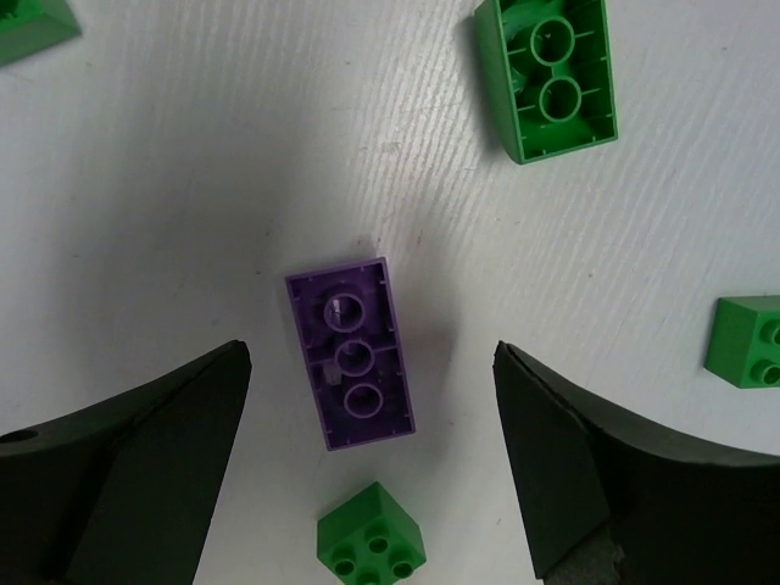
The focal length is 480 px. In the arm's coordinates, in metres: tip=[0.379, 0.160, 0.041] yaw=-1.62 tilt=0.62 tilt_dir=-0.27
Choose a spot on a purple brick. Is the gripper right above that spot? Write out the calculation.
Purple brick: at (343, 305)
Going straight down, the gripper lands at: (367, 344)
Gap right in the picture ≈ -0.008 m
Gap up in the picture ≈ 0.013 m
Picture right, in the arm's axes = (cos(yaw), sin(yaw)) = (cos(-1.62), sin(-1.62)) = (-0.049, -0.999)
Picture up, in the arm's axes = (-sin(yaw), cos(yaw)) = (0.999, -0.049)
Move = gap right * picture right + gap up * picture up = -0.008 * (-0.049, -0.999) + 0.013 * (0.999, -0.049) = (0.013, 0.007) m
Target = tip + move = (0.379, 0.160) + (0.013, 0.007) = (0.392, 0.167) m
Length of the move = sqrt(0.013^2 + 0.007^2) = 0.015 m
Lined up (within 0.02 m)? 0.015 < 0.02, so yes
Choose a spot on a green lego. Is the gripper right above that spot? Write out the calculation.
Green lego: at (542, 48)
Going straight down, the gripper lands at: (367, 344)
Gap right in the picture ≈ 0.055 m
Gap up in the picture ≈ 0.092 m
Picture right, in the arm's axes = (cos(yaw), sin(yaw)) = (cos(-1.62), sin(-1.62)) = (-0.049, -0.999)
Picture up, in the arm's axes = (-sin(yaw), cos(yaw)) = (0.999, -0.049)
Move = gap right * picture right + gap up * picture up = 0.055 * (-0.049, -0.999) + 0.092 * (0.999, -0.049) = (0.089, -0.059) m
Target = tip + move = (0.379, 0.160) + (0.089, -0.059) = (0.468, 0.101) m
Length of the move = sqrt(0.089^2 + (-0.059)^2) = 0.107 m
Lined up (within 0.02 m)? 0.107 >= 0.02, so no
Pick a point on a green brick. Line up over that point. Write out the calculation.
Green brick: at (744, 354)
Going straight down, the gripper lands at: (367, 344)
Gap right in the picture ≈ 0.145 m
Gap up in the picture ≈ -0.011 m
Picture right, in the arm's axes = (cos(yaw), sin(yaw)) = (cos(-1.62), sin(-1.62)) = (-0.049, -0.999)
Picture up, in the arm's axes = (-sin(yaw), cos(yaw)) = (0.999, -0.049)
Move = gap right * picture right + gap up * picture up = 0.145 * (-0.049, -0.999) + (-0.011) * (0.999, -0.049) = (-0.018, -0.144) m
Target = tip + move = (0.379, 0.160) + (-0.018, -0.144) = (0.361, 0.016) m
Length of the move = sqrt((-0.018)^2 + (-0.144)^2) = 0.145 m
Lined up to begin with (within 0.02 m)? 0.145 >= 0.02, so no
